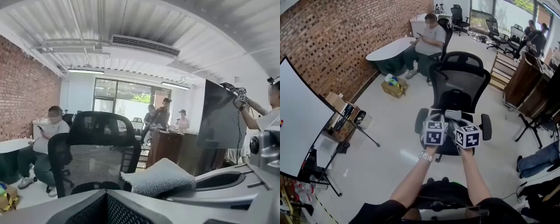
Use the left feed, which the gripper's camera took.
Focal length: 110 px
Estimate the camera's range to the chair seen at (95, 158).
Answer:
about 17.8 in
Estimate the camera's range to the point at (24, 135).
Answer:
about 58.5 in
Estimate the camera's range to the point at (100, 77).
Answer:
about 143.5 in
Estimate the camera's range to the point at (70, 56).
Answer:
about 97.1 in
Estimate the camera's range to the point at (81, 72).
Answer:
about 117.9 in
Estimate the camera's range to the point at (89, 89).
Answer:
about 137.6 in
